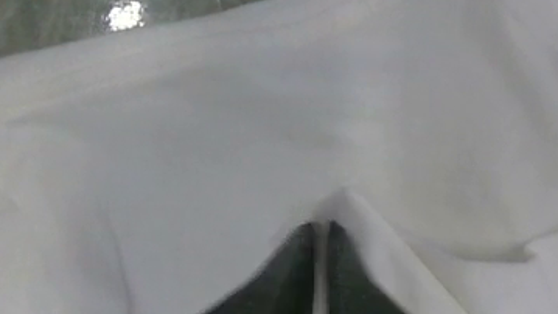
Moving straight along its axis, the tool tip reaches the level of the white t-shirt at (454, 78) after 40 mm.
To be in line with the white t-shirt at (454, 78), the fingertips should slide 35 mm to the right.
